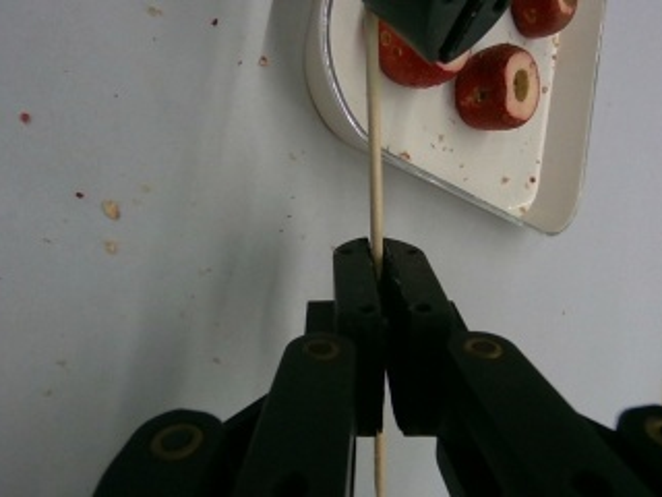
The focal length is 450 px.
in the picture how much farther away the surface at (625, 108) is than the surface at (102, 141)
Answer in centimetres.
by 18.3 cm
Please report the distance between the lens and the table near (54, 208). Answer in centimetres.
Roughly 9.2 cm.
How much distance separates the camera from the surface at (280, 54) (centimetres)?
Roughly 12.3 cm.
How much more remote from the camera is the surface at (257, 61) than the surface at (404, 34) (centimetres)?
That's about 4.7 cm.
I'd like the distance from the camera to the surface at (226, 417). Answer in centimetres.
Around 11.8 cm.
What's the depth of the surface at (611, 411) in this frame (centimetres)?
28.5 cm, roughly.
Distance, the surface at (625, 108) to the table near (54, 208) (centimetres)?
It comes to 31.7 cm.
